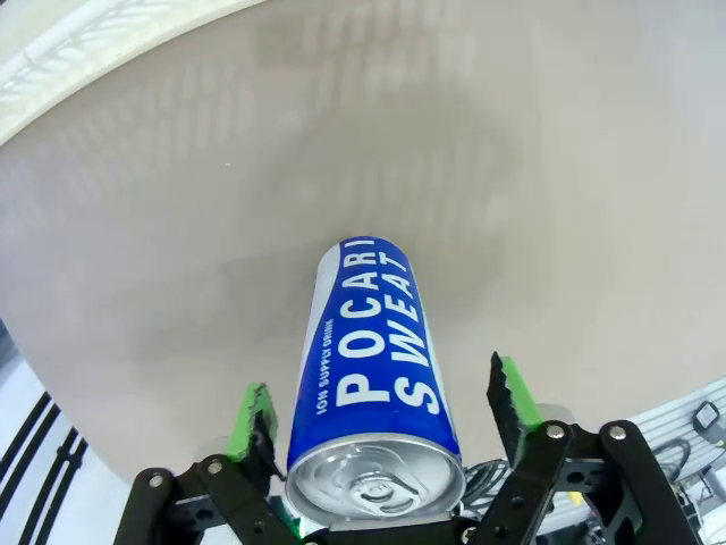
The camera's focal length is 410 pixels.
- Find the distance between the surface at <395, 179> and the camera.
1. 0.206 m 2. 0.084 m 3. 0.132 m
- 1.
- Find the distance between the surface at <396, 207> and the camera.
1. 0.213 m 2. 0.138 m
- 1.
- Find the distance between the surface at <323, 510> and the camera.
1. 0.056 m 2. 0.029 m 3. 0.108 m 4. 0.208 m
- 3.
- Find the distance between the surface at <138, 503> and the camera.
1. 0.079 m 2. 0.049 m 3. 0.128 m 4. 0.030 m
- 1.
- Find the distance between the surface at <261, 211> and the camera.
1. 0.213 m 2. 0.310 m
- 1.
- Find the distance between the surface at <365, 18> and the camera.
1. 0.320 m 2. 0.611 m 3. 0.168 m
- 3.
